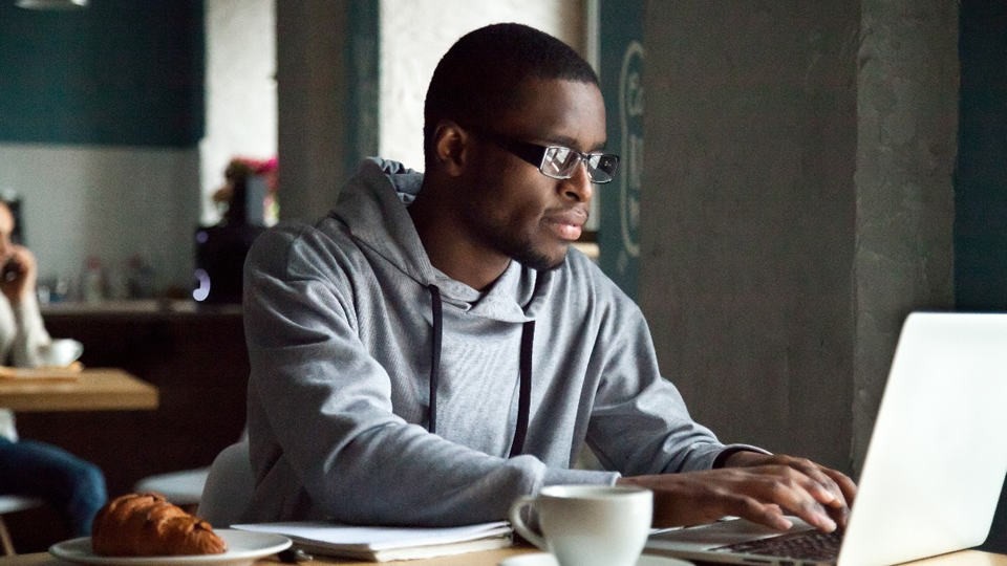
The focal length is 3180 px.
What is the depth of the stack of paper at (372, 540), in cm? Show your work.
Edges: (233, 528), (511, 528)
Real size ≈ 22.6 cm
Size in pixels = 511 - 233 = 278 px
Distance from the camera = focal length · real size / size in pixels = 3180 · 22.6 / 278 = 258.5 cm
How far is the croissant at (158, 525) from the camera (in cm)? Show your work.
Edges: (91, 543), (224, 542)
Real size ≈ 10.4 cm
Size in pixels = √((224 - 91)² + (543 - 542)²) = 133 px
Distance from the camera = focal length · real size / size in pixels = 3180 · 10.4 / 133 = 248.7 cm
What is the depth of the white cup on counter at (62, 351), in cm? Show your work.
Edges: (42, 352), (83, 352)
Real size ≈ 7.7 cm
Size in pixels = 83 - 42 = 41 px
Distance from the camera = focal length · real size / size in pixels = 3180 · 7.7 / 41 = 597.2 cm
